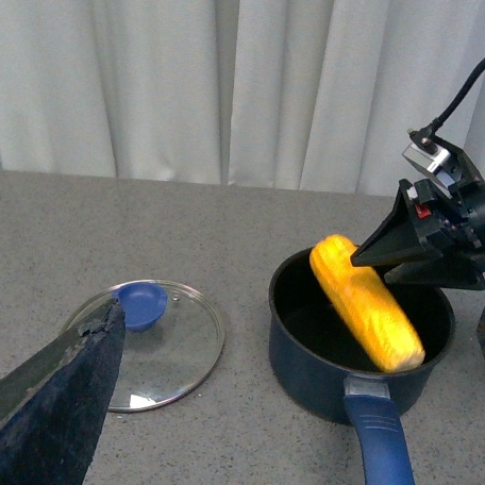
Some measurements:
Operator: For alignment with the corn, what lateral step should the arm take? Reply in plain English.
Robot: Roughly 7.3 cm right for the corn.
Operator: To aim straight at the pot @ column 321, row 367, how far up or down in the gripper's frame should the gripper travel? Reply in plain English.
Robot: 18.9 cm down in the tool frame.
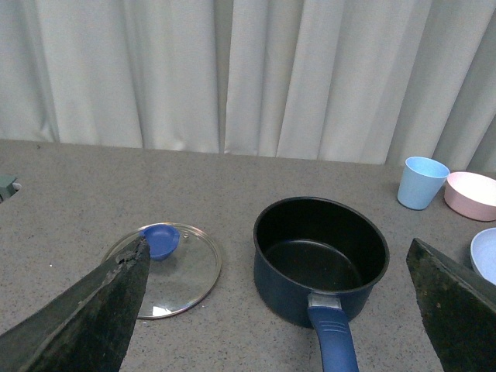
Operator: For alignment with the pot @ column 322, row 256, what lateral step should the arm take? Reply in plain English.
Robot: Roughly 10.3 cm right for the pot.
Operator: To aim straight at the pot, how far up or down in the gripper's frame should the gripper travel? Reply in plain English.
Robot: 25.1 cm down in the tool frame.
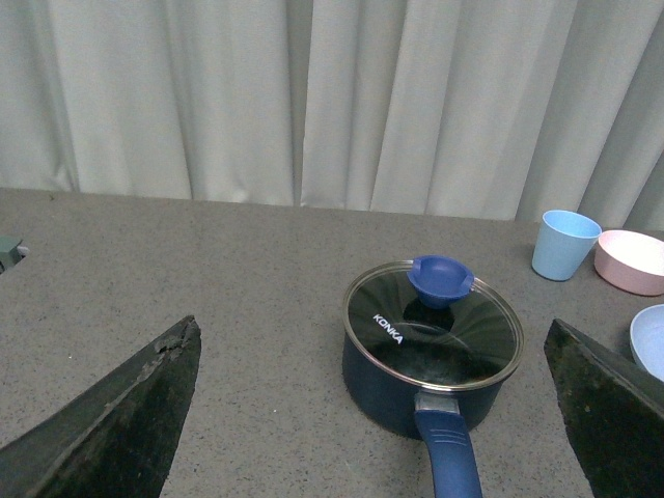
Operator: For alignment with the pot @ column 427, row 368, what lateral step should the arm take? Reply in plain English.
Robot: Roughly 6.7 cm right for the pot.
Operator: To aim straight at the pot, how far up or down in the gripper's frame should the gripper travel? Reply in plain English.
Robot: 17.7 cm down in the tool frame.
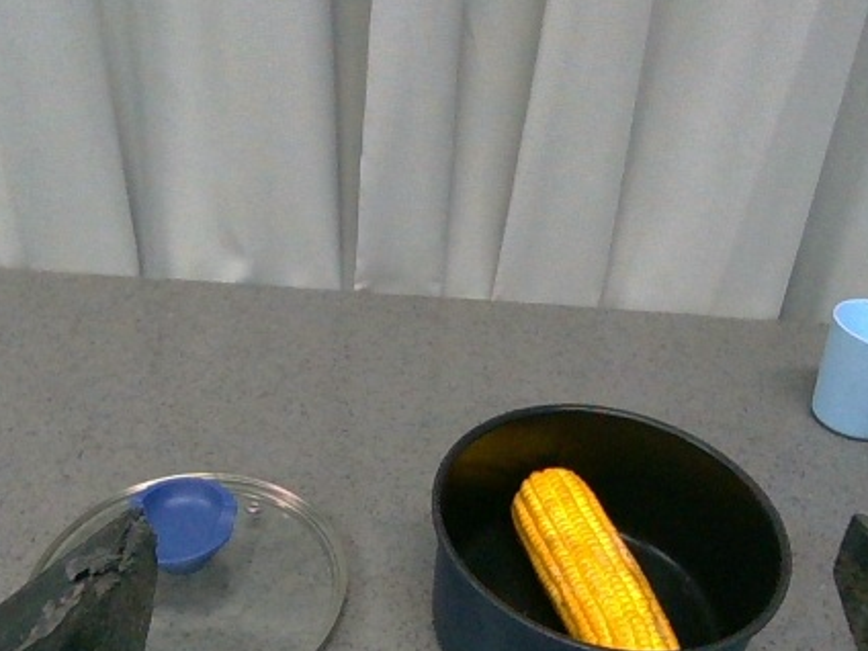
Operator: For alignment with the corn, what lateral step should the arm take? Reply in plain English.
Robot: Roughly 7.6 cm right for the corn.
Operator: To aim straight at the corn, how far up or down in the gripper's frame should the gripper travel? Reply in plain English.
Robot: 20.3 cm down in the tool frame.
